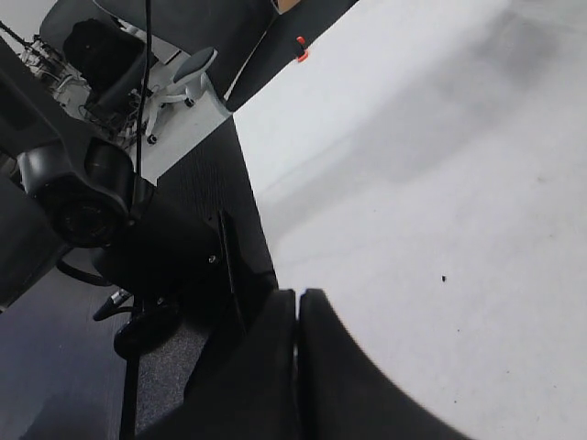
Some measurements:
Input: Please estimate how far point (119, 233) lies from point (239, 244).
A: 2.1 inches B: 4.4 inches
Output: B: 4.4 inches
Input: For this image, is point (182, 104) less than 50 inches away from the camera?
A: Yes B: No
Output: B: No
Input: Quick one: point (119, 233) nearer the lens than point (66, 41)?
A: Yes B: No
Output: A: Yes
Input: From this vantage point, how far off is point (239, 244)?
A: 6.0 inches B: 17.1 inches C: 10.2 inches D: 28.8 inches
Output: B: 17.1 inches
